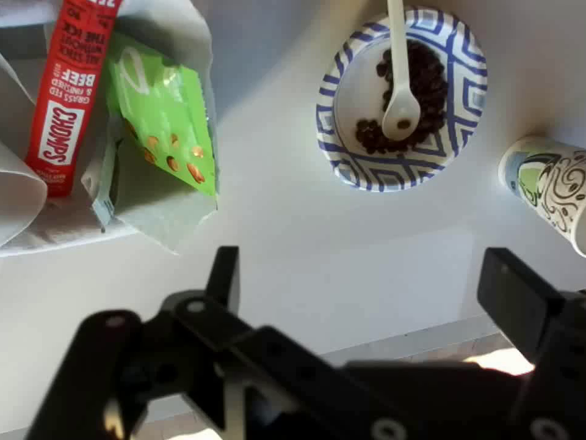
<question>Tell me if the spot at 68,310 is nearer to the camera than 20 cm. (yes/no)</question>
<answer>No.</answer>
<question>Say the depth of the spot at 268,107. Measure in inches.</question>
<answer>Approx. 14.7 in.</answer>
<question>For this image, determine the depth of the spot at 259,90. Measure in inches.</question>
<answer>Approx. 14.4 in.</answer>
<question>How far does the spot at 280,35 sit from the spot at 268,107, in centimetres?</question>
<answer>Approx. 5.7 cm.</answer>
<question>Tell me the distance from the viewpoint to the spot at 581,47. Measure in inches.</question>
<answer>Approx. 16.9 in.</answer>
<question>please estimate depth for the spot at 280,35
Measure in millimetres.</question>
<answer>Approx. 349 mm.</answer>
